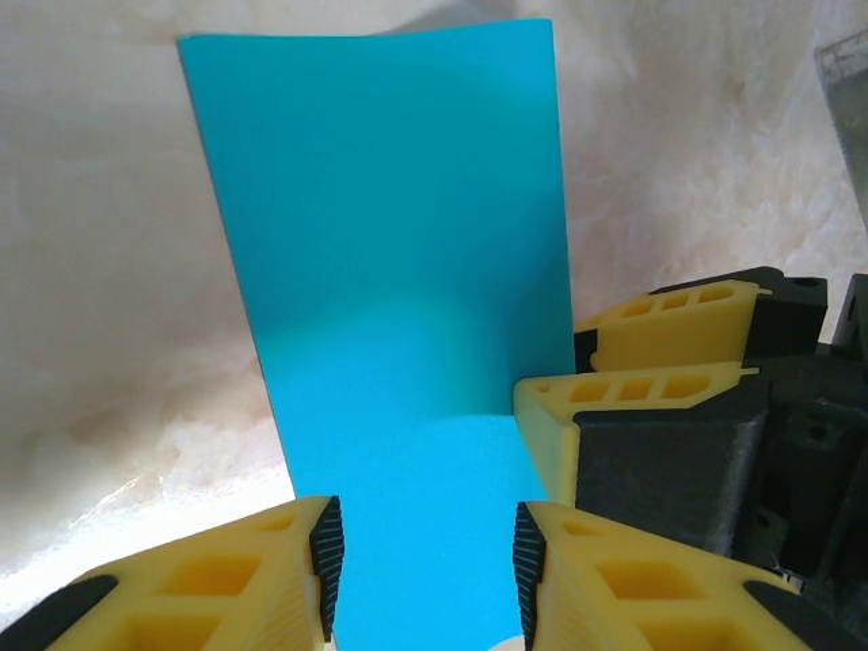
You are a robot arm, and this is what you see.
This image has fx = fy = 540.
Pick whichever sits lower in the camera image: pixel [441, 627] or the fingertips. Pixel [441, 627].
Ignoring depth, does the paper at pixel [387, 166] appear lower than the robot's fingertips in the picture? No.
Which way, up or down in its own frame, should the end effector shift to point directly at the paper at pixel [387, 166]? Up.
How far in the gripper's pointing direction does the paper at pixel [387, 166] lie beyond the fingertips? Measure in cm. About 6.7 centimetres.
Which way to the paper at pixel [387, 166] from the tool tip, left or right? Left.
